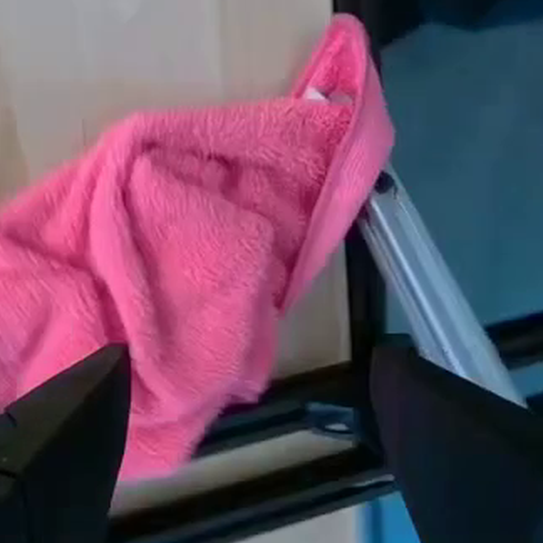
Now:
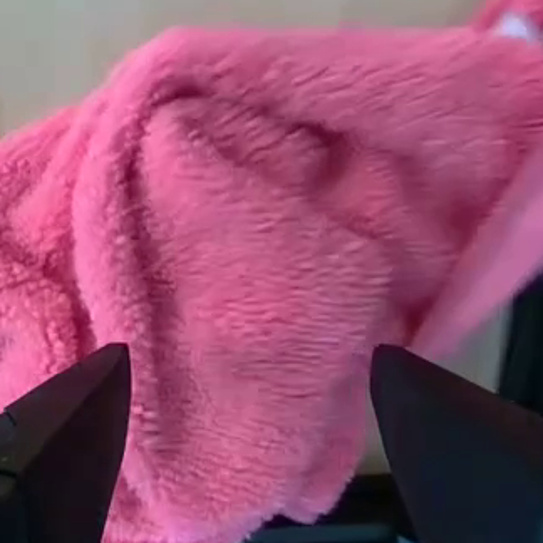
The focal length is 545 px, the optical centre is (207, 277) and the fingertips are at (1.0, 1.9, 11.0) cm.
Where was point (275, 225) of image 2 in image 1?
[209, 213]
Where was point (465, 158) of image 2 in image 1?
[300, 165]
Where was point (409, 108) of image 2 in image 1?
[268, 142]
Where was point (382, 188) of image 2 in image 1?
[261, 186]
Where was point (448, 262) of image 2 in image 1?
[303, 225]
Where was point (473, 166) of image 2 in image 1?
[306, 169]
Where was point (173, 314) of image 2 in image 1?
[159, 272]
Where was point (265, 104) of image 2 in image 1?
[194, 148]
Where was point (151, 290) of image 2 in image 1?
[145, 260]
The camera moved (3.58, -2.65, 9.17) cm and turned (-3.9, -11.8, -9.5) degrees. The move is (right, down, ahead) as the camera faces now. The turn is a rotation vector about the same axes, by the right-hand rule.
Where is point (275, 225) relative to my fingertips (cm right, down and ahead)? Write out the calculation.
Match in image 1: (209, 213)
Lens distortion: small
Without the rotation = (209, 213) rotated by (3.9, 11.8, 9.5) degrees = (337, 184)
Parallax in x = 337 - 275 = 62 px
Pixels from centre = 337 - 207 = 130 px
Depth = (focal length * move right - pixels from centre * move ahead) / parallax = (545 * 3.58 - 130 * 9.17) / 62 = (1951.1 - 1192.1) / 62 = 759 / 62 = 12.2 cm
Right of the camera = (x - centre x) * depth / focal length = (275 - 207) * 12.2 / 545 = 1.5 cm
Down from the camera = (y - centre y) * depth / focal length = (225 - 277) * 12.2 / 545 = -1.2 cm
From the fingertips = (right, down, depth) - fingertips = (1.5, -1.2, 12.2) - (1.0, 1.9, 11.0) = (0.5, -3.1, 1.2) cm
Would the fingertips close on that exact spot? no
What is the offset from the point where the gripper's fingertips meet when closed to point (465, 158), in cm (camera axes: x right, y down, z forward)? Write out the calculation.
Match in image 1: (300, 165)
Lens distortion: small, but the point shifts too little to triangulate reliably
Depth by eye: about 12.7 cm
Right of the camera = (x - centre x) * depth / focal length = (465 - 207) * 12.7 / 545 = 6.0 cm
Down from the camera = (y - centre y) * depth / focal length = (158 - 277) * 12.7 / 545 = -2.8 cm
From the fingertips = (right, down, depth) - fingertips = (6.0, -2.8, 12.7) - (1.0, 1.9, 11.0) = (5.0, -4.7, 1.7) cm
Would the fingertips close on that exact spot? no
